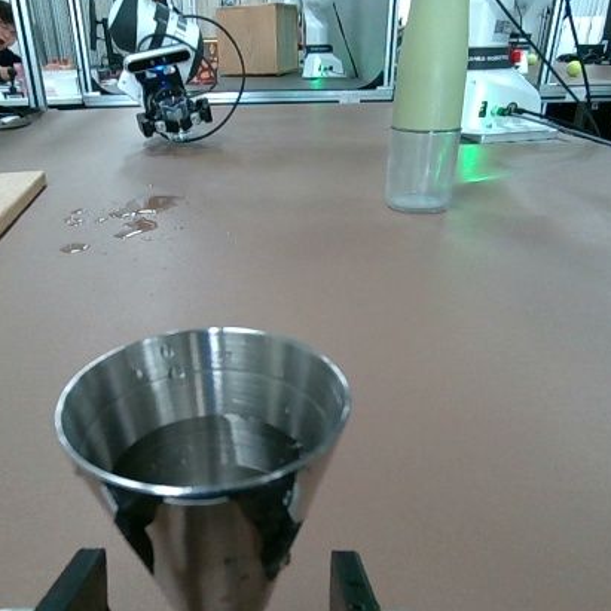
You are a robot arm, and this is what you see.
Could you estimate how far the jigger is from the camera? I need it in cm. Tell me briefly. About 11.7 centimetres.
Horizontal and vertical move so the jaws point at the jigger? I need it in cm. Tell me briefly. Move 0.0 centimetres to the left and 5.1 centimetres up.
